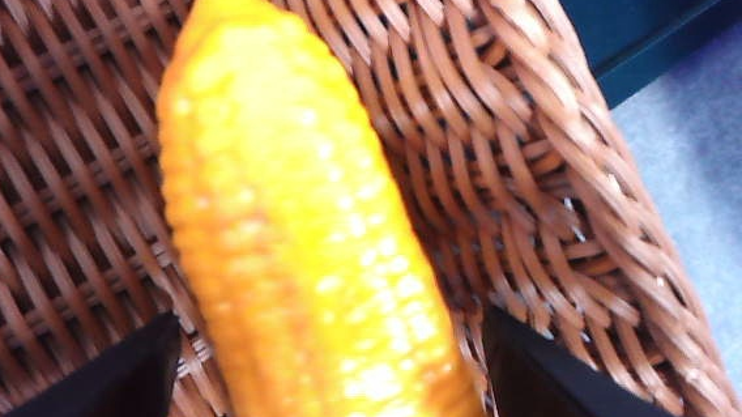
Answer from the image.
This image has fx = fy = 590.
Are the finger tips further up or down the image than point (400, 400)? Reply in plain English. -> In the image, the finger tips appear further up.
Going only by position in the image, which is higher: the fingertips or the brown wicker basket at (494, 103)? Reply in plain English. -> The brown wicker basket at (494, 103) is higher in the image.
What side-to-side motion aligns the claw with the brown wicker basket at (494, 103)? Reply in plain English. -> Probably 2.9 centimeters right.
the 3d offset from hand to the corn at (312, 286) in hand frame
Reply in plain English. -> 0.5 centimeters left, 1.9 centimeters up and 1.7 centimeters back to get there.
